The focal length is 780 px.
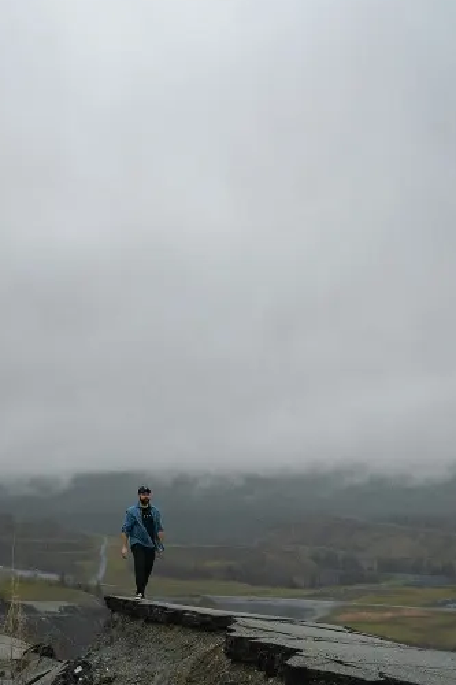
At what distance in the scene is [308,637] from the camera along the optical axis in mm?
9372

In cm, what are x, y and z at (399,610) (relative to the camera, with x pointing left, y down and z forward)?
(-759, 1213, 3449)

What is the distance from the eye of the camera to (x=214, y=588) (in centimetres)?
4102

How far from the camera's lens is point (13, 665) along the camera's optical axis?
1000 cm

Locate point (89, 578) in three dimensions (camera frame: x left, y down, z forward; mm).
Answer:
(8706, 15150, 47075)

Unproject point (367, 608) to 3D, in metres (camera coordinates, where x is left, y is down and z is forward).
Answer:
(-6.03, 11.73, 33.40)

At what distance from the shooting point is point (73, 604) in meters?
26.6

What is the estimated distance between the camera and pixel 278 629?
9.90 m

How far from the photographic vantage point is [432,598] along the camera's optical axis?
148 ft

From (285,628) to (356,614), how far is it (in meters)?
20.4

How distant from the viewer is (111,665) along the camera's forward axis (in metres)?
10.5

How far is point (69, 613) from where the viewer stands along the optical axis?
70.4 ft

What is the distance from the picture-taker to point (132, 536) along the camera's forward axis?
496 inches
